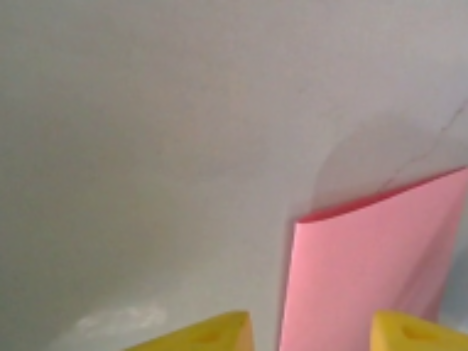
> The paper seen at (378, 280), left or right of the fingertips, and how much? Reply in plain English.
25 mm to the right or so.
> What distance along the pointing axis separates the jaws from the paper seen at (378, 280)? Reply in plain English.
62 mm ahead.
